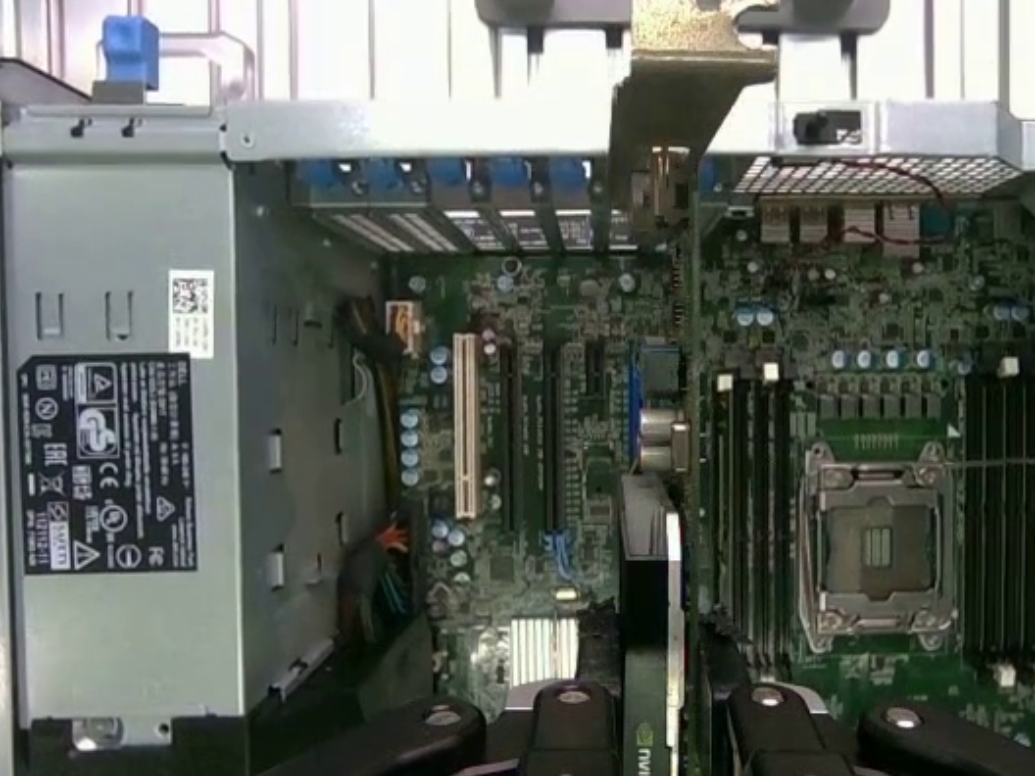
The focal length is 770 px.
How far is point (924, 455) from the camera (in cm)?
37.6
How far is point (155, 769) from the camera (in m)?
0.227
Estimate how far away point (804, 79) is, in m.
0.393
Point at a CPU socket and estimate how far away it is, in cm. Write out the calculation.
Position in the image: (877, 533)
Edge pixels: (874, 464), (878, 634)
Apparent size = sqrt((878 - 874)**2 + (634 - 464)**2) = 170 px
True size ~ 8.4 cm
Distance = focal length * true size / apparent size = 770 * 8.4 / 170 = 38.0 cm
